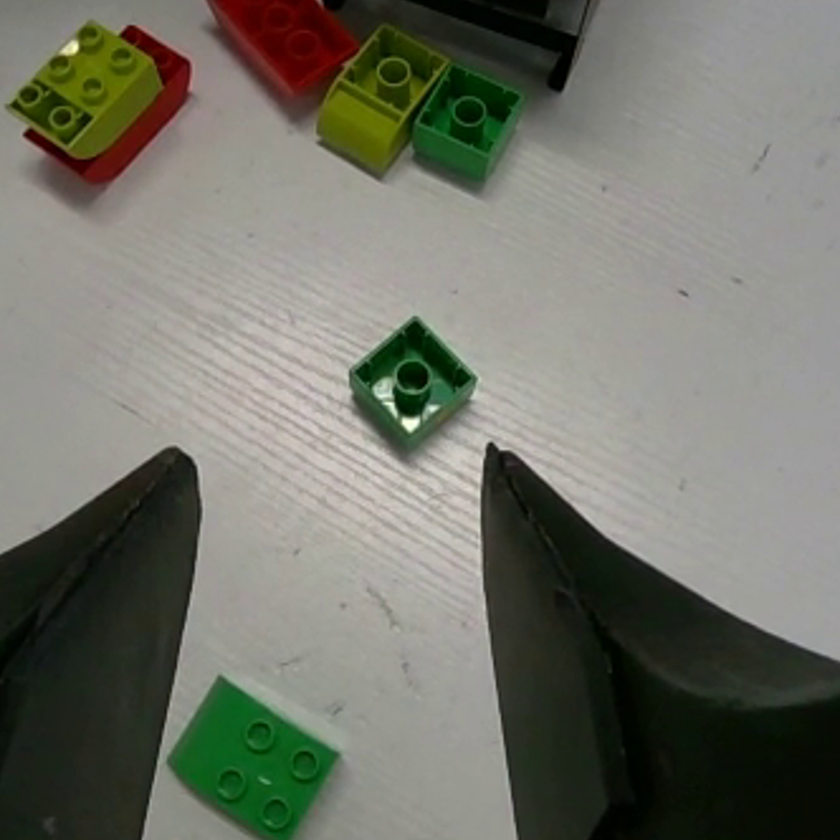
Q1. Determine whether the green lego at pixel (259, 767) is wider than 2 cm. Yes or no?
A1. yes

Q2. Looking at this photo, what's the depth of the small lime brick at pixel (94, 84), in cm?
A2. 36.1

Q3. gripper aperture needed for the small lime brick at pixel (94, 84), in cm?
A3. 4.7

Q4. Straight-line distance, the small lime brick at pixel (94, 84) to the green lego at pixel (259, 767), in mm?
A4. 243

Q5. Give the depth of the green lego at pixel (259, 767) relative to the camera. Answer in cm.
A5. 30.3

